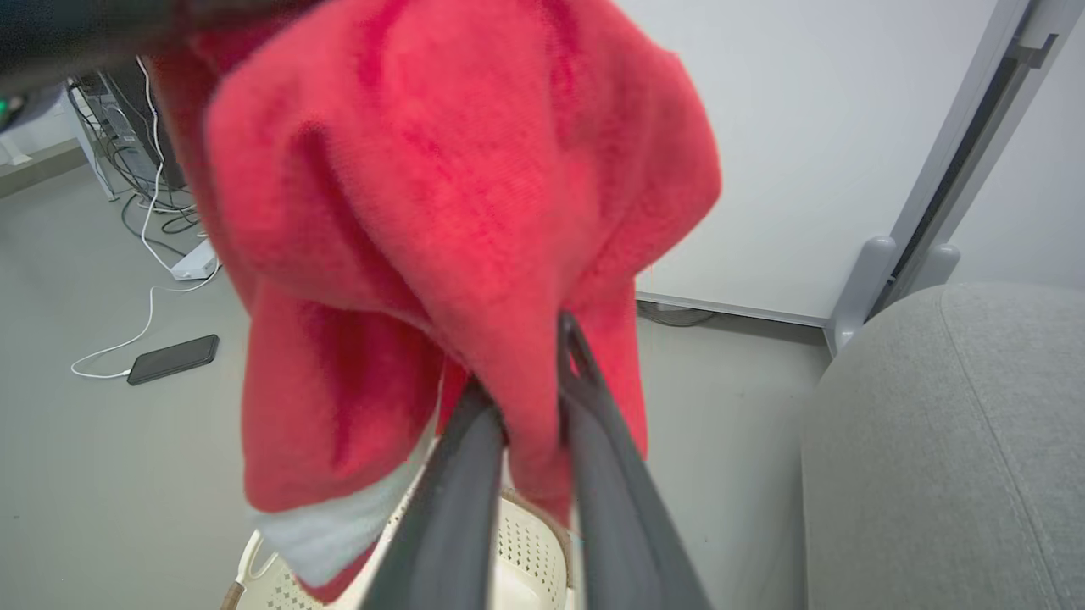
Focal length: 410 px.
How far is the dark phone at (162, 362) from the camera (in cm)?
75.9
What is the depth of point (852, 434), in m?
0.347
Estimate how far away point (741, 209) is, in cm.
60.1
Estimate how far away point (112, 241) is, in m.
1.230
